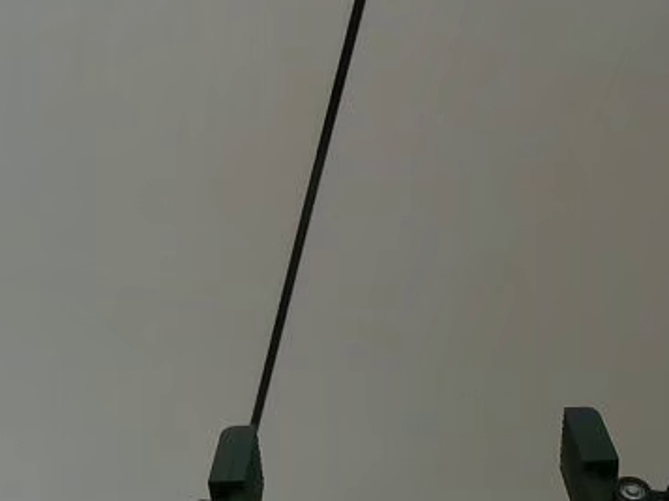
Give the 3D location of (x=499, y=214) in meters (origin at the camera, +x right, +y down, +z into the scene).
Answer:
(0.067, -0.015, 0.296)

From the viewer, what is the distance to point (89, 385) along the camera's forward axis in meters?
0.334

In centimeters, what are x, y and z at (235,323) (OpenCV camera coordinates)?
(-4.1, 3.1, 31.9)

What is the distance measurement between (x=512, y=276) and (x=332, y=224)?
78 mm

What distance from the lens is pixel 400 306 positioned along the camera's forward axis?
0.314 meters

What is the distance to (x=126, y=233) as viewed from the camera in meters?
0.308

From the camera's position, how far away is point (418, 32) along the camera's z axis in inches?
10.74

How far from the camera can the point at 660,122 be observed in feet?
0.910

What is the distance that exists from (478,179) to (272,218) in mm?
85

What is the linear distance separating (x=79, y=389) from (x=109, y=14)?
161 millimetres

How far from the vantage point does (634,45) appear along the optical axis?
267mm

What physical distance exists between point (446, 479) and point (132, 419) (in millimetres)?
146

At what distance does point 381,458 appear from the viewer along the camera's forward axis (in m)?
0.344

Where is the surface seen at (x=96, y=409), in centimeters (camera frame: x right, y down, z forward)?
(-10.4, 7.0, 33.8)

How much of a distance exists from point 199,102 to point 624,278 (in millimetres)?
187

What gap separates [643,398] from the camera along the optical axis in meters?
0.321

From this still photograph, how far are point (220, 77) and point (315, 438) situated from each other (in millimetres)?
166

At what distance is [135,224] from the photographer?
1.006 ft
